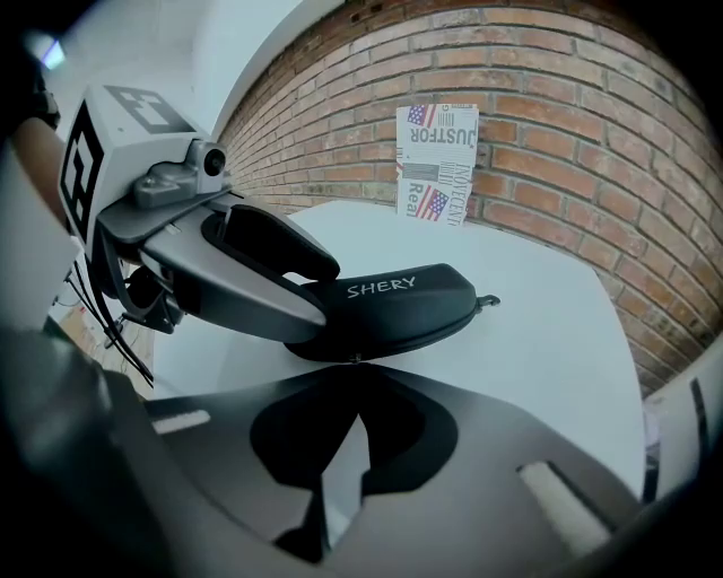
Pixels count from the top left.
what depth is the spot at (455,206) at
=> 32.2 cm
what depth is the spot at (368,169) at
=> 47.4 cm
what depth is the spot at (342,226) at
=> 38.4 cm
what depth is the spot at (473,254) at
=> 25.5 cm
